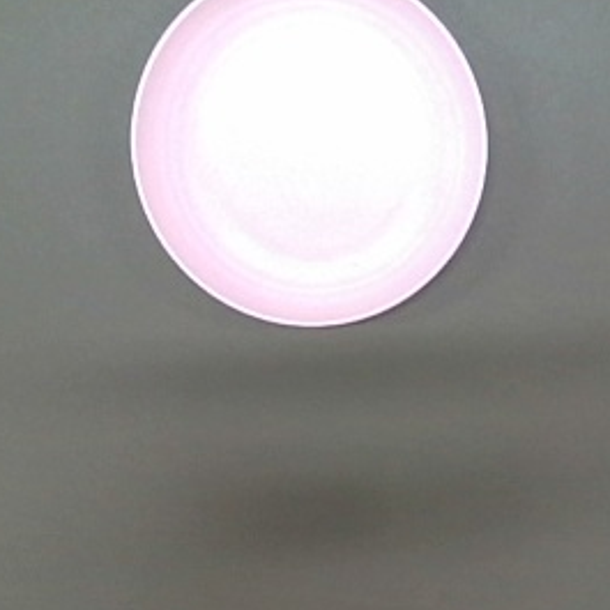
- Am I right that the pink plate is wider than 430 millimetres?
- no
- How far away from the viewer does the pink plate sit? Roughly is fine.
- 502 millimetres
